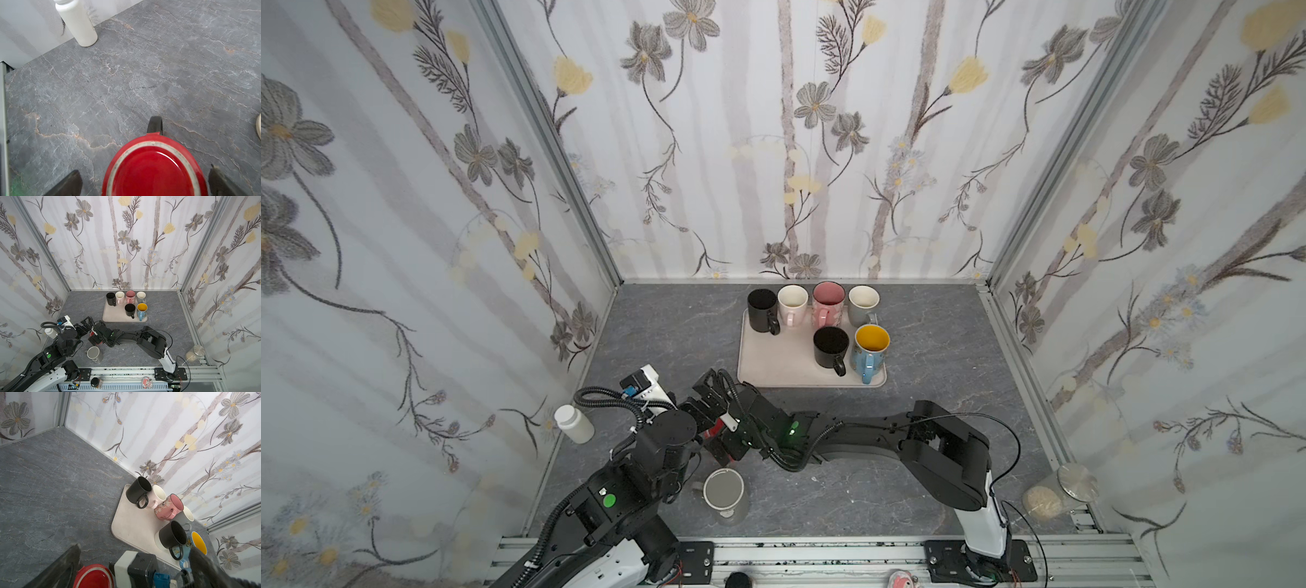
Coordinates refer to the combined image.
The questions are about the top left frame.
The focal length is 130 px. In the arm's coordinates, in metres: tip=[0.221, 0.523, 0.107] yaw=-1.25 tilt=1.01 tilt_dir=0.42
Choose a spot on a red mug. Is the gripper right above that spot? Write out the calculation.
Red mug: at (154, 181)
Spot straight below the gripper: (144, 177)
Error right in the picture ≈ 0.009 m
Error up in the picture ≈ -0.003 m
Picture right, in the arm's axes = (cos(yaw), sin(yaw)) = (cos(-1.25), sin(-1.25)) = (0.315, -0.949)
Picture up, in the arm's axes = (-sin(yaw), cos(yaw)) = (0.949, 0.315)
Move = error right · picture right + error up · picture up = 0.009 · (0.315, -0.949) + (-0.003) · (0.949, 0.315) = (0.000, -0.009) m
New position = tip + move = (0.221, 0.523) + (0.000, -0.009) = (0.221, 0.514) m
Length of the move = √(0.000² + (-0.009)²) = 0.009 m
Lined up (within 0.02 m)? 0.009 < 0.02, so yes
